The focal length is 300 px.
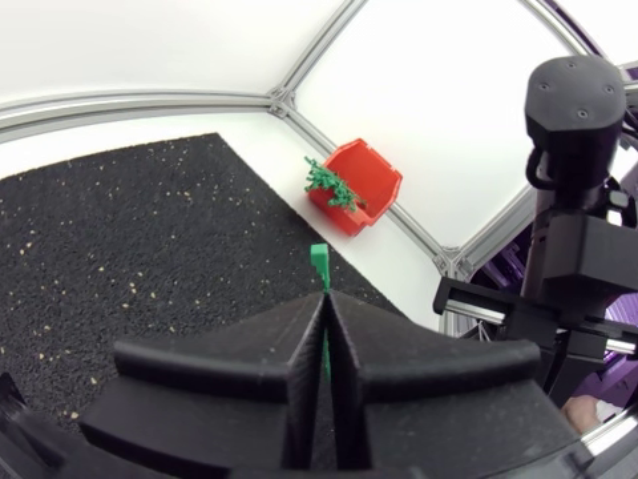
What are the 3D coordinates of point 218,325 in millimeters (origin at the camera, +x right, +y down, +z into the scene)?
(-101, 87, 284)

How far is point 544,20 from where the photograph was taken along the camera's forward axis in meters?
0.474

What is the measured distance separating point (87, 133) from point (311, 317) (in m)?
0.448

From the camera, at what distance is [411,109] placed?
2.392 ft

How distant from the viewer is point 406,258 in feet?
2.351

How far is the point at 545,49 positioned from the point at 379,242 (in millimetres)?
709

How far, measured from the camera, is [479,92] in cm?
64.2

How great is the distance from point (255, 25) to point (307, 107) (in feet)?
1.105

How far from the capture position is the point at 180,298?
274 millimetres

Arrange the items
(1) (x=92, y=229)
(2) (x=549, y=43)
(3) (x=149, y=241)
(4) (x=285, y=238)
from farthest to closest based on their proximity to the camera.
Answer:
(2) (x=549, y=43)
(4) (x=285, y=238)
(3) (x=149, y=241)
(1) (x=92, y=229)

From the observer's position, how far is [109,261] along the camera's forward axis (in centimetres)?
24.2

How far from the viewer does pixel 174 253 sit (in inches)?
11.95

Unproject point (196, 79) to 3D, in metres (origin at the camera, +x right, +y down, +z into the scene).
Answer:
(-0.258, -0.326, 0.522)

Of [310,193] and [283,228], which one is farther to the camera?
[310,193]

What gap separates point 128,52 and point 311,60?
1.786ft

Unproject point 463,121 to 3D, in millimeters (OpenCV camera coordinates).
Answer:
(384, -307, 690)

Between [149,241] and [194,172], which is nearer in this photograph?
[149,241]

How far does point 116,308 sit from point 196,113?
46.6cm

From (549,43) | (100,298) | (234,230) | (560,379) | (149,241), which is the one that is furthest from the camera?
(549,43)

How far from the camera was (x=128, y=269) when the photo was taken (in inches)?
9.93

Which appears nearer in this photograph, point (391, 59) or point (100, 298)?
point (100, 298)

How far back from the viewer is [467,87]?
2.130ft

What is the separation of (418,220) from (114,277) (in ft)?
2.535
